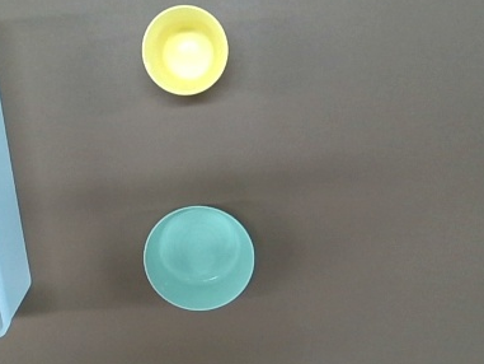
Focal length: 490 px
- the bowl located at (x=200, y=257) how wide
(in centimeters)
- 12.3 cm
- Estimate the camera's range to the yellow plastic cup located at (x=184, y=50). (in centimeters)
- 51.1 cm
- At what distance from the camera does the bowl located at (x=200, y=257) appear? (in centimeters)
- 57.9 cm
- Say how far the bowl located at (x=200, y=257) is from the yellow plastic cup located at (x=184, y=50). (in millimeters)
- 232 mm
